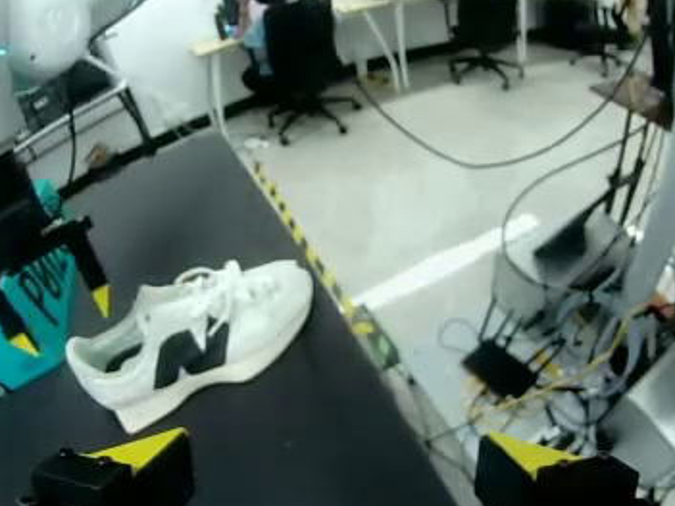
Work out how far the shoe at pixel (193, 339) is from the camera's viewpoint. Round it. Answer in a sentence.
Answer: It's 40 cm away.
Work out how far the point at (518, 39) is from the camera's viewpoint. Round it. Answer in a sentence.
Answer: It's 314 cm away.
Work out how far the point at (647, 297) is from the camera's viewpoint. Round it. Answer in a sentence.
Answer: It's 77 cm away.
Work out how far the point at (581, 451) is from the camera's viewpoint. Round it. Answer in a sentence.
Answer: It's 77 cm away.
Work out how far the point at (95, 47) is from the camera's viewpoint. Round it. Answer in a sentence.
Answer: It's 209 cm away.
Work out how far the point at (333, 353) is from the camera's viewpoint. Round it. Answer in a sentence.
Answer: It's 43 cm away.
